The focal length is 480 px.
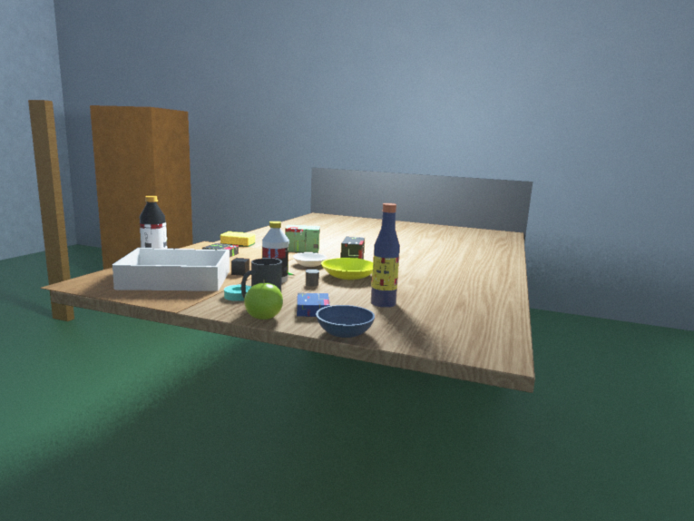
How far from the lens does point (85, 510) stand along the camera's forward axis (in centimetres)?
143.5

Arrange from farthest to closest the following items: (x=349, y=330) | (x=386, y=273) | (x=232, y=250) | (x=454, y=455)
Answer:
(x=454, y=455), (x=232, y=250), (x=386, y=273), (x=349, y=330)

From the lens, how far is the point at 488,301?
1.16m

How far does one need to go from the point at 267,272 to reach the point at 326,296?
142 mm

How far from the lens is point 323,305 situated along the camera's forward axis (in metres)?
1.00

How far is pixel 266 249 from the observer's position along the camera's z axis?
3.986ft

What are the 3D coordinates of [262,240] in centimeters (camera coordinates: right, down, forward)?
(-21.5, -5.0, 122.2)

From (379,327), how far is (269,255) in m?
0.39

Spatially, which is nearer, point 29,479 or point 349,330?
point 349,330

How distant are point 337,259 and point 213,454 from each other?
89.5cm

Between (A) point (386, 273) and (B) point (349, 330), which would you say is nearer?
(B) point (349, 330)

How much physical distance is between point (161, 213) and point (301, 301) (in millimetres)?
594

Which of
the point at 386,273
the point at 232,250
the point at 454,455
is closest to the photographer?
the point at 386,273

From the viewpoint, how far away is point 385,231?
3.467 feet

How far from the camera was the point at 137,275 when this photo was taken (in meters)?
1.12

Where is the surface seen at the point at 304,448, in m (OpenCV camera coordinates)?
(-0.157, 0.696, 1.763)

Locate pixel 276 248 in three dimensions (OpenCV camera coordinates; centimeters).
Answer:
(-17.9, -3.1, 121.0)

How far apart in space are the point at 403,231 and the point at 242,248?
2.453 ft

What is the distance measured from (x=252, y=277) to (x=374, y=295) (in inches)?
10.83

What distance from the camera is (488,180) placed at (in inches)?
85.37

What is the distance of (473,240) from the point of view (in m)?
1.92

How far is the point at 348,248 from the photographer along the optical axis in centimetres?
139.0

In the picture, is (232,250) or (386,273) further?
(232,250)
